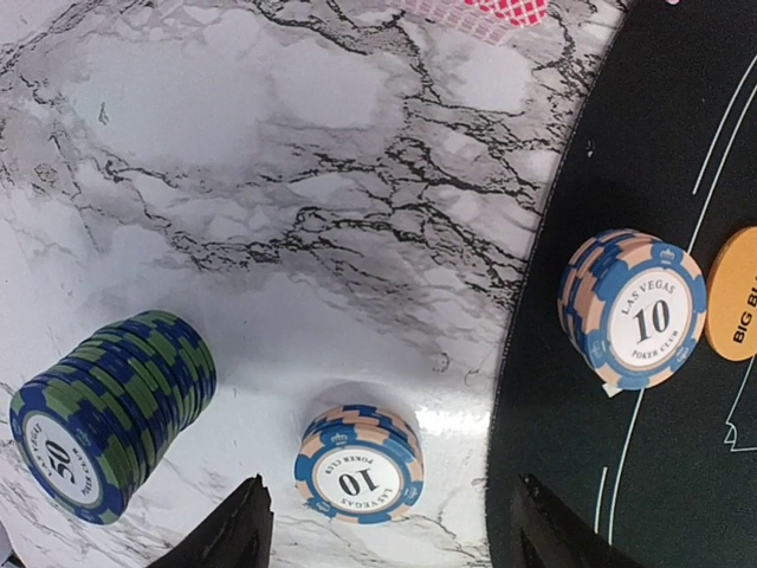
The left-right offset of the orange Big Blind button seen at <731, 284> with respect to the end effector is 11.5 cm to the right.
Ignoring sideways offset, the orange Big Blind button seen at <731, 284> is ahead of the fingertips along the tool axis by 3.0 cm.
